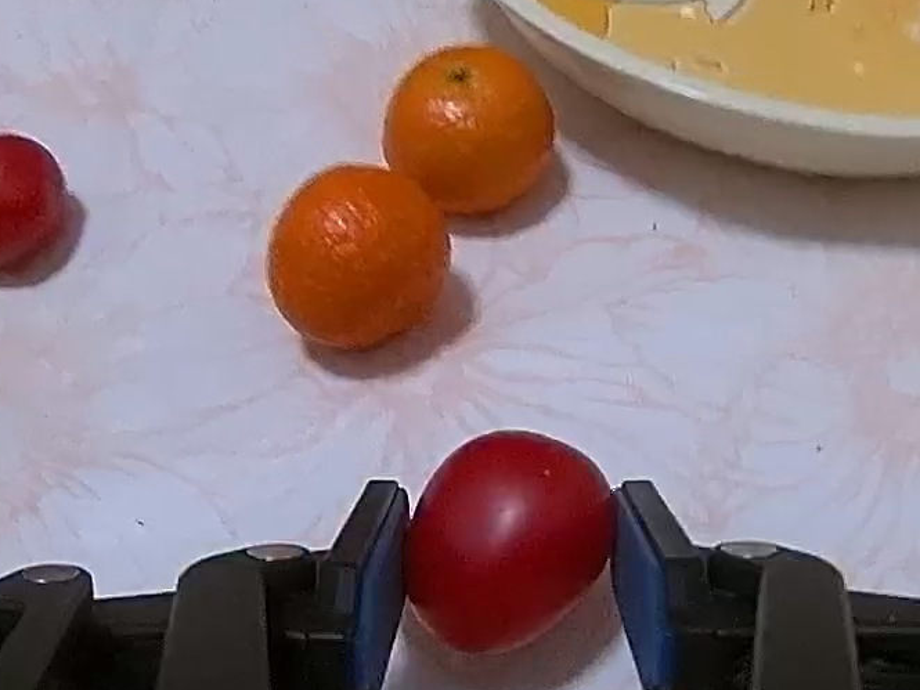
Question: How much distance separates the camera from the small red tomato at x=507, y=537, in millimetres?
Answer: 131 millimetres

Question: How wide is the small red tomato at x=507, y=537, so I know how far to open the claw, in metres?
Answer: 0.031 metres

